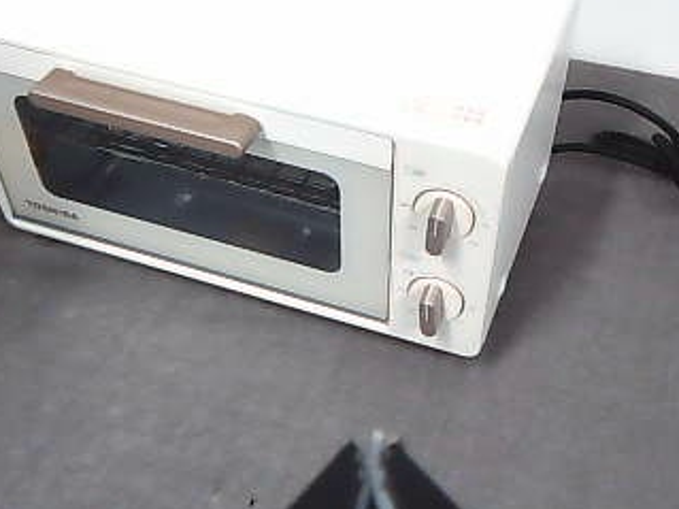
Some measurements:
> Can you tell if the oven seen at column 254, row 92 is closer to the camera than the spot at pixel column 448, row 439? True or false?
True.
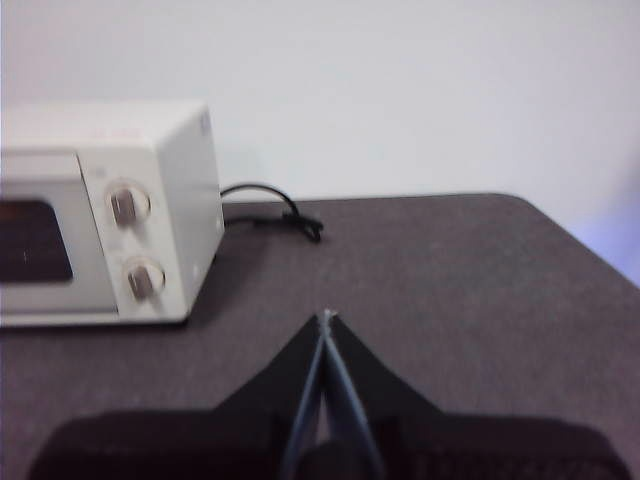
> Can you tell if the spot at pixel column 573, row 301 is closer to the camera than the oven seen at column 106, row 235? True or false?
False.
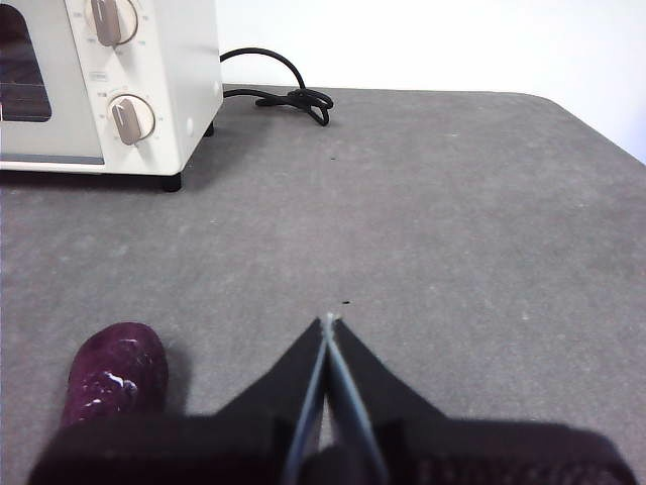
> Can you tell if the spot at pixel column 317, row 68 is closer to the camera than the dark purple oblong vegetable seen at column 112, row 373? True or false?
False.
